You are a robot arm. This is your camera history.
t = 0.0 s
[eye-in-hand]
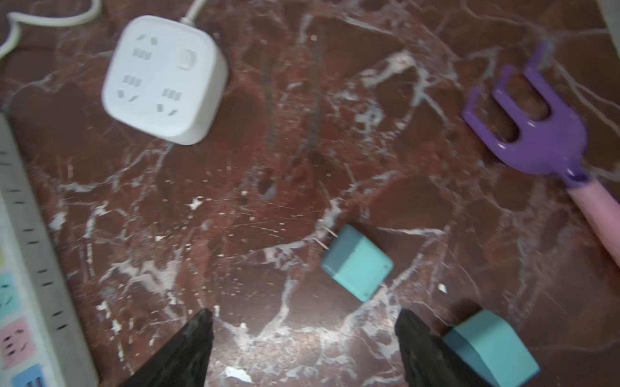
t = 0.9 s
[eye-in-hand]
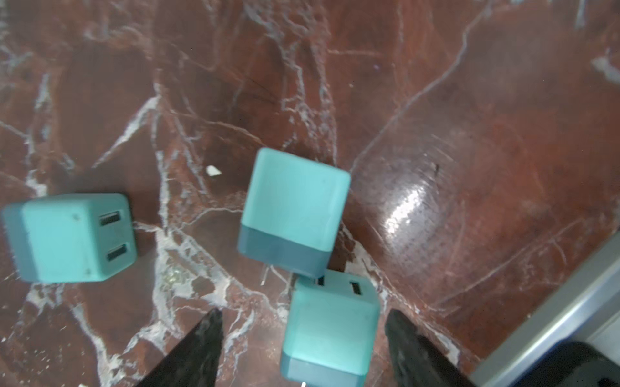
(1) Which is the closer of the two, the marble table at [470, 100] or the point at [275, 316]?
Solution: the marble table at [470, 100]
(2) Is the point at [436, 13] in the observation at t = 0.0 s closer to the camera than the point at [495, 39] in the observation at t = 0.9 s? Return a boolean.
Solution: false
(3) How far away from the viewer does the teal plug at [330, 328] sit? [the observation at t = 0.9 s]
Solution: 10.2 centimeters
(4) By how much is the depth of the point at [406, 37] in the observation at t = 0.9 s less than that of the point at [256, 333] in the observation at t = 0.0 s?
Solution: 10.9 centimeters
